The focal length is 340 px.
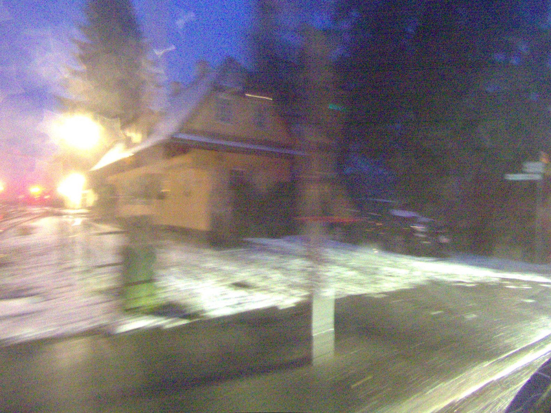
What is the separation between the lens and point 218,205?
14221 mm

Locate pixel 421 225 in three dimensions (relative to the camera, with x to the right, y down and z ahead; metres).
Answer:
(4.25, 0.54, 10.00)

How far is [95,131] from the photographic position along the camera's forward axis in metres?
39.2

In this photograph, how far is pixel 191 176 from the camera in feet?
51.5

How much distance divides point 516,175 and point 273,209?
311 inches

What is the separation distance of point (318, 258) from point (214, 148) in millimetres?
7232

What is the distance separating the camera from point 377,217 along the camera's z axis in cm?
1111

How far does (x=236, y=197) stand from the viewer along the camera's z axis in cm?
1268

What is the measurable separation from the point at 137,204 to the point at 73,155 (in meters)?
26.2

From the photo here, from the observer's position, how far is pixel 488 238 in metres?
11.1

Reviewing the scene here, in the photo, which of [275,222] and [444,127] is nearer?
[275,222]

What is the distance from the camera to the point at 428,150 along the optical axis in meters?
15.2

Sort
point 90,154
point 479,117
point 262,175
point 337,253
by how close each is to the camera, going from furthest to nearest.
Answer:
1. point 90,154
2. point 262,175
3. point 479,117
4. point 337,253

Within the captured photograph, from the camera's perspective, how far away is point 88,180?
44.9 meters

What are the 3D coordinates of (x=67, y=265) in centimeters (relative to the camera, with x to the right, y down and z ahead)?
(-454, 124, 741)

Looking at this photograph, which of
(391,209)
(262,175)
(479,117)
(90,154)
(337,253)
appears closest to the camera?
(337,253)

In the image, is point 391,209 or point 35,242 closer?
point 391,209

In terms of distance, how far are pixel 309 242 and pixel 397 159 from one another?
418 inches

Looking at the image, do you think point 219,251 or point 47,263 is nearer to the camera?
point 47,263

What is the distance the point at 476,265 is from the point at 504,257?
2475 mm

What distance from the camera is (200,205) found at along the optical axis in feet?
48.6

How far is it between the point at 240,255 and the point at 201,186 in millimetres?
6317

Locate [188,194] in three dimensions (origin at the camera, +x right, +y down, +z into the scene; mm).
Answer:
(-4011, -517, 15761)
